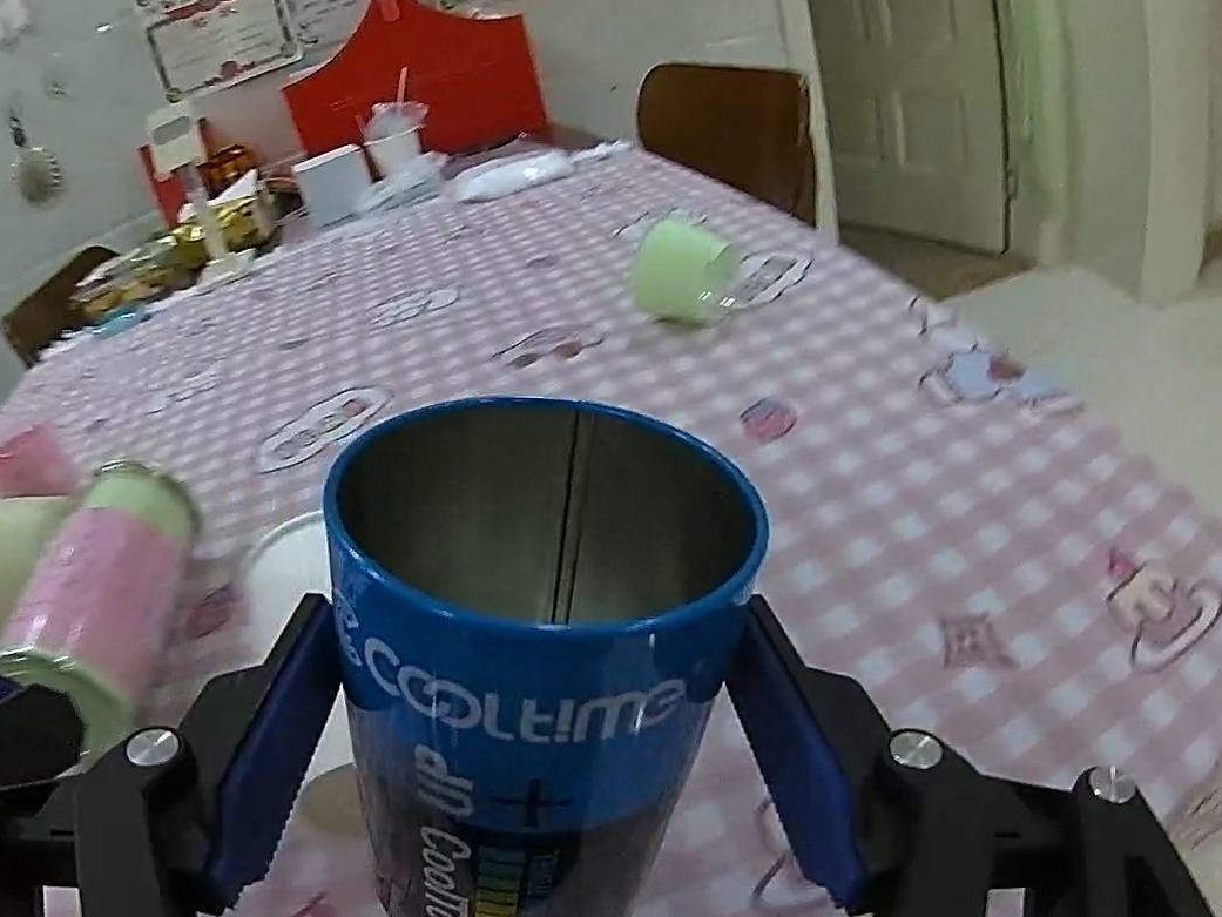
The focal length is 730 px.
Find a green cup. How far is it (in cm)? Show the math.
Position in the image: (687, 269)
Opposite edges: (666, 318), (701, 227)
Apparent size = √((701 - 666)² + (318 - 227)²) = 97 px
Physical size ≈ 5.7 cm
Depth = focal length · physical size / apparent size = 730 · 5.7 / 97 = 42.9 cm
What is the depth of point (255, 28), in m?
1.12
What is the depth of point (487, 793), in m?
0.09
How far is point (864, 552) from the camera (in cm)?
24.6
